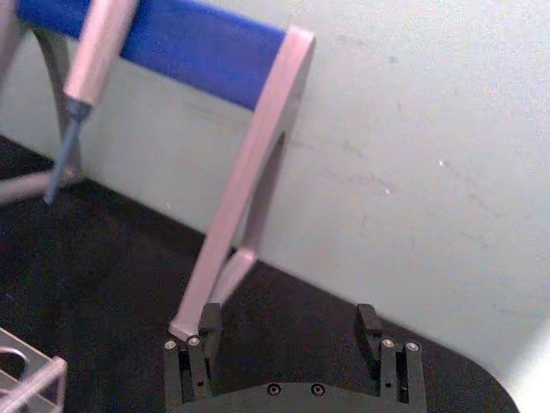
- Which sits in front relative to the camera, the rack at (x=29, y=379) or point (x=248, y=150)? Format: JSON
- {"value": "rack at (x=29, y=379)"}
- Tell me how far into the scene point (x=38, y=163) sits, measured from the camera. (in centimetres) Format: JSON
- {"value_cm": 49.3}
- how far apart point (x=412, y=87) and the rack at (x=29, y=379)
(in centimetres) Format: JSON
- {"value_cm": 38.5}
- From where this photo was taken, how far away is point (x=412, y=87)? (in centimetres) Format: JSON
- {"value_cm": 34.9}
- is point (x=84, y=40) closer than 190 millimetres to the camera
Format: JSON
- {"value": false}
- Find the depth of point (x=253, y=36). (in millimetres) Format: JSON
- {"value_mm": 270}
